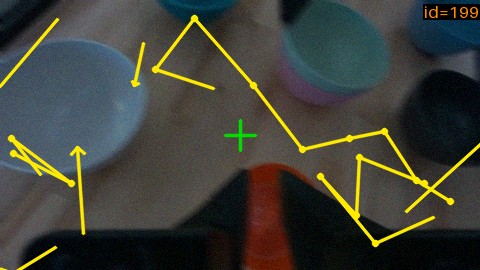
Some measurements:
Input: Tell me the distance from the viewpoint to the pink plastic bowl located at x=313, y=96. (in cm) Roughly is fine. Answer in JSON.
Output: {"result_cm": 32}
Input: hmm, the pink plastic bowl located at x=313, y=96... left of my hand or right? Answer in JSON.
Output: {"result": "right"}
